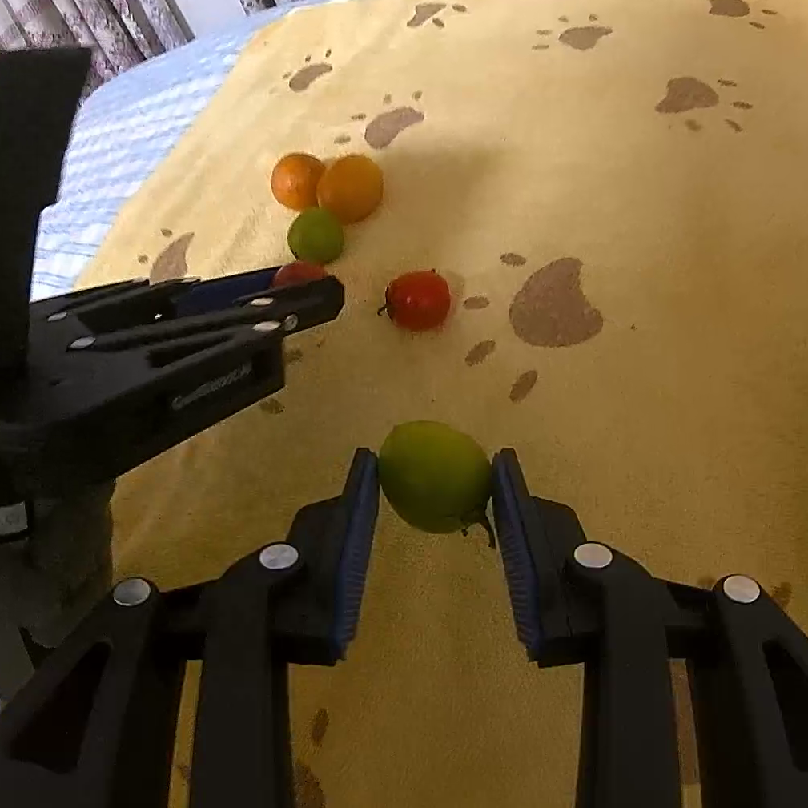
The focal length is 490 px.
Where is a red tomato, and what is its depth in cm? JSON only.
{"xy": [416, 295], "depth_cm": 20.4}
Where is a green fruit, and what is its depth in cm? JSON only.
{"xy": [314, 237], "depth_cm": 23.7}
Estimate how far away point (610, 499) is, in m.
0.15
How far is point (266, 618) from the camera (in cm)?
6.1
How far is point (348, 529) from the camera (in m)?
0.09
